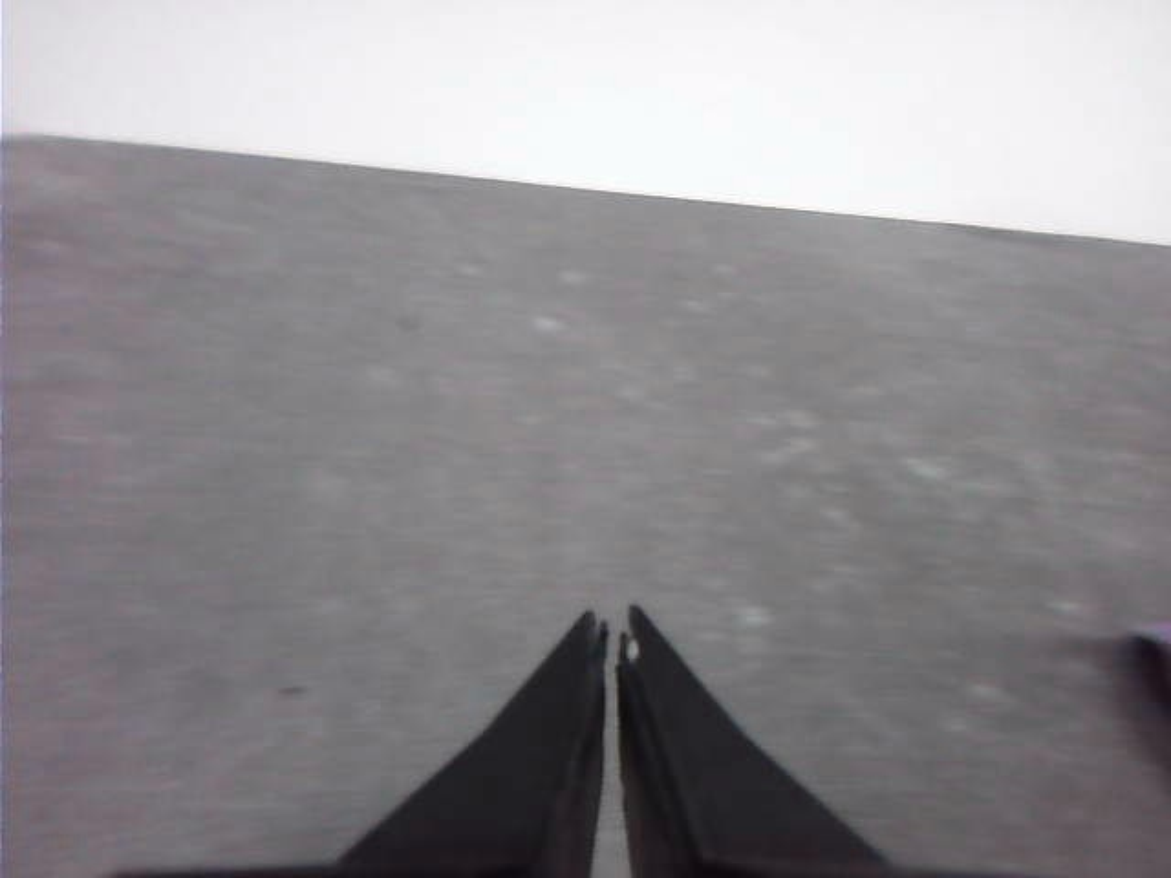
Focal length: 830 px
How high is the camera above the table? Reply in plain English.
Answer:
The lens's height over the table is 8.2 inches.
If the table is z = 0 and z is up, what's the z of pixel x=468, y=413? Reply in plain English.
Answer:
Pixel x=468, y=413 is 0.0 inches above the table.
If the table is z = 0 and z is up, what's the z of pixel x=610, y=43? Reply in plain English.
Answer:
Measured up from the table, pixel x=610, y=43 is at 4.5 inches.
